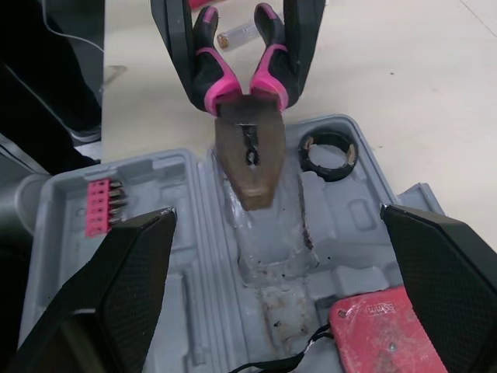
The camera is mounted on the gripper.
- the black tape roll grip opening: 0.044 metres
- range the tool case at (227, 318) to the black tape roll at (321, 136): 0.152 metres
